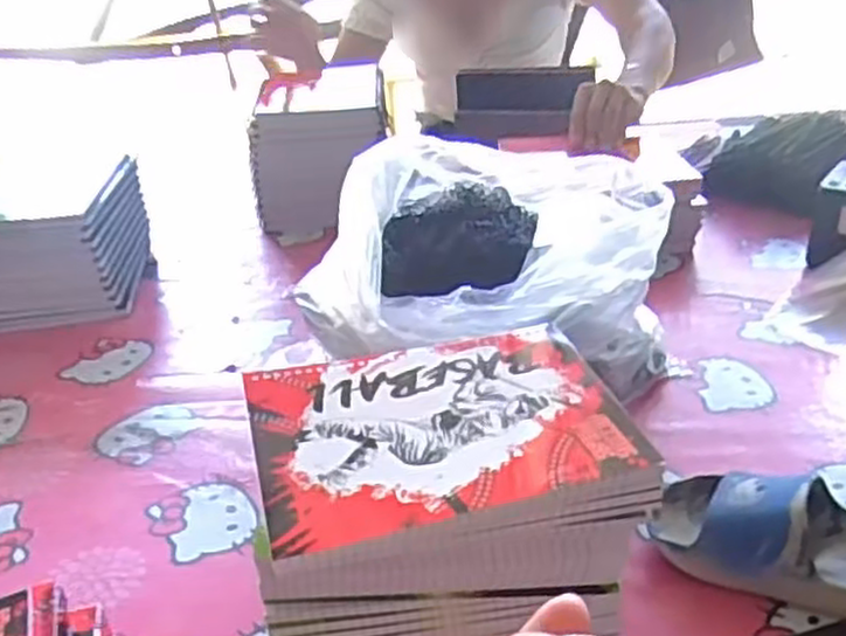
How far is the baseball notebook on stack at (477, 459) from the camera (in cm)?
47.4
